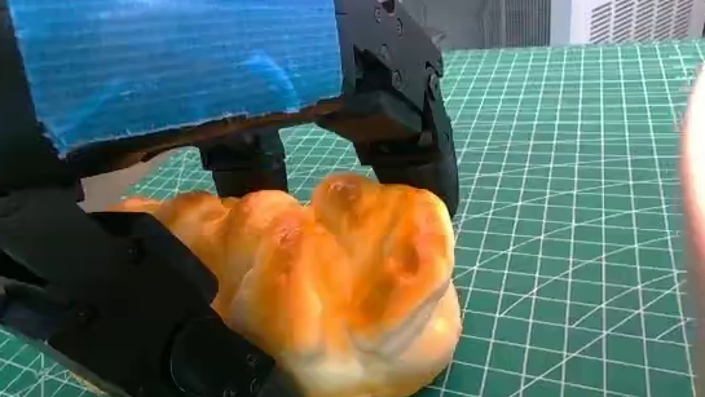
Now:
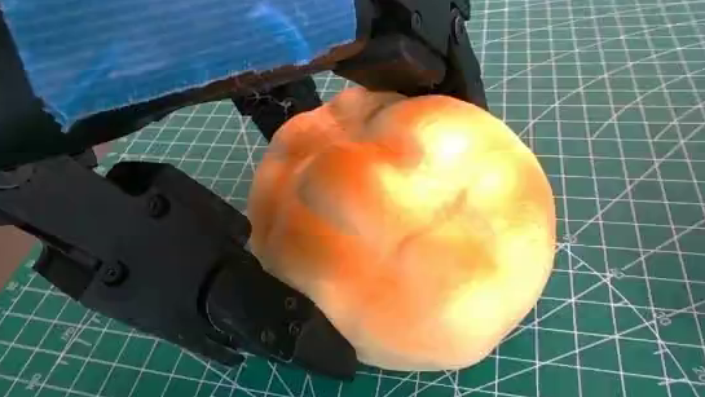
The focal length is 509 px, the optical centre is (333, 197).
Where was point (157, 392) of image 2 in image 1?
out of view
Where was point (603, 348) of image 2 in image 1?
out of view
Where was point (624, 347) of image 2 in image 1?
out of view
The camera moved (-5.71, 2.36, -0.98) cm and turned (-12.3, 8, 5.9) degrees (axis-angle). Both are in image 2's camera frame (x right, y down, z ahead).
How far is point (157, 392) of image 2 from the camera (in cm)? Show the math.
Match in image 1: out of view, so can't triangulate
Depth ~ 21.5 cm
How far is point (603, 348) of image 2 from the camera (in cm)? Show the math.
Match in image 1: out of view, so can't triangulate
Depth ~ 19.2 cm
